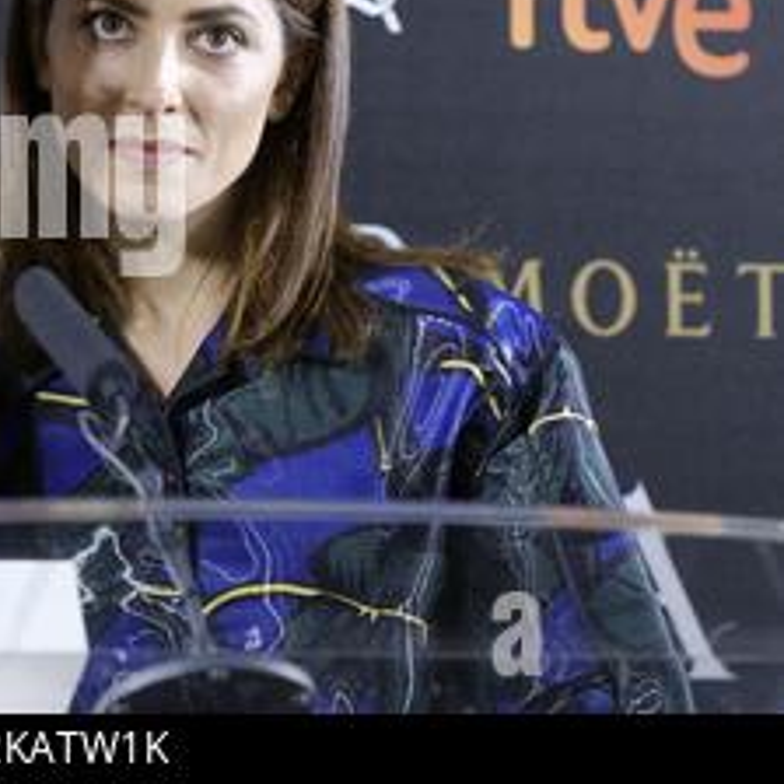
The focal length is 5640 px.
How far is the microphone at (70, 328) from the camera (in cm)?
231.4
